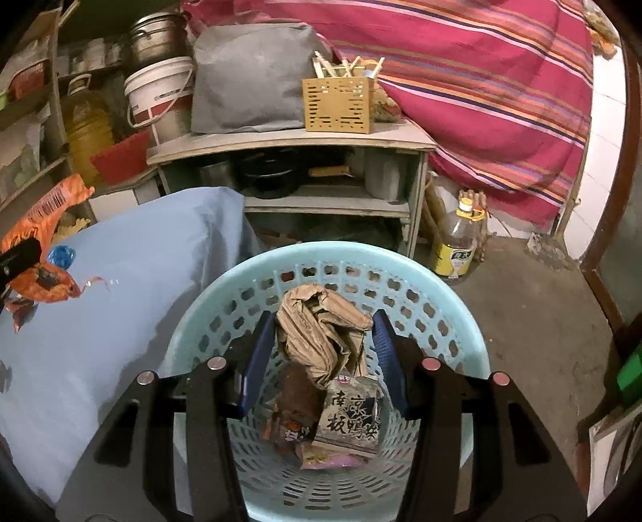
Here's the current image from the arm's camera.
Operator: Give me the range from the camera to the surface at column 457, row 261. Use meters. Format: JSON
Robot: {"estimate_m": 0.793}
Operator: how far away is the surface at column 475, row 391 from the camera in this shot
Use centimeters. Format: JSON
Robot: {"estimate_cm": 6.3}
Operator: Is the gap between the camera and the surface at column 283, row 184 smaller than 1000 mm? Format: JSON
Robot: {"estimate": true}
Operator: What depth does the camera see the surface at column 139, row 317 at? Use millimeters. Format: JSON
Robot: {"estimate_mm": 209}
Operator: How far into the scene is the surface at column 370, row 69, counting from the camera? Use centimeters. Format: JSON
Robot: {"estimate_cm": 45.0}
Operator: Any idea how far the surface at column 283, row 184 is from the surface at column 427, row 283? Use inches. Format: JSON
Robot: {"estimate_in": 21.8}
